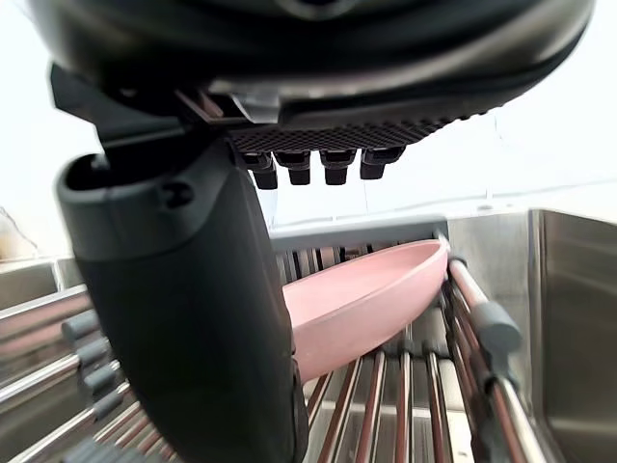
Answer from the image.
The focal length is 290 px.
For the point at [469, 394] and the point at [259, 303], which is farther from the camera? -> the point at [469, 394]
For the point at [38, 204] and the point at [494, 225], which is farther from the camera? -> the point at [38, 204]
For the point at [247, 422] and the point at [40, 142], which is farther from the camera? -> the point at [40, 142]
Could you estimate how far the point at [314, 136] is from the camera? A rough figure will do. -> 77mm
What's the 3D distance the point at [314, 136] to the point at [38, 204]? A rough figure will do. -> 796mm
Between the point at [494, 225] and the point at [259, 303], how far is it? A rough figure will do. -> 233mm
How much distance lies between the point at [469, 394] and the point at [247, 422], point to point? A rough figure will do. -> 71mm
